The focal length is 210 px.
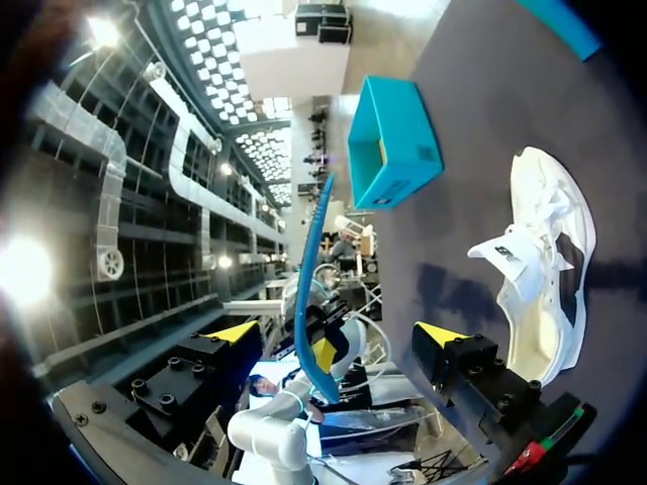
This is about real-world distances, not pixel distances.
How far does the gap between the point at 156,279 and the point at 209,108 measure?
5582 mm

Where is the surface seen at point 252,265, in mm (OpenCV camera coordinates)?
(-3403, 674, 7978)

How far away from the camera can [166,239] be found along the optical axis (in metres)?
4.281

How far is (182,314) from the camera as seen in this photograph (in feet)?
15.622

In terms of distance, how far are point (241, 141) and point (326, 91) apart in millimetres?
4072

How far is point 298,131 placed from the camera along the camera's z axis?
6.932 meters

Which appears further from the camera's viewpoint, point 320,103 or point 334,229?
point 320,103

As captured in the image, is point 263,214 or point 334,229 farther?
point 263,214

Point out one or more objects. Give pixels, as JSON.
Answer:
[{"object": "shoe", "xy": [545, 263]}, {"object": "insole", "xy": [302, 303]}]

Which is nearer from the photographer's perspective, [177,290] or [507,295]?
[507,295]

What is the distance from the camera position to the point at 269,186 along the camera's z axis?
7.836 meters

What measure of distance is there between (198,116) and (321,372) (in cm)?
768.9

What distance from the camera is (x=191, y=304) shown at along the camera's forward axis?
204.80 inches

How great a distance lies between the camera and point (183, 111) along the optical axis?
385.9cm

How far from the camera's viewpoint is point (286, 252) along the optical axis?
317.57 inches

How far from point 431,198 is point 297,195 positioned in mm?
7561

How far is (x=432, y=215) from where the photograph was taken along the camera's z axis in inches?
19.65

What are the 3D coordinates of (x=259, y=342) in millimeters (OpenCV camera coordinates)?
(-44, 53, 105)
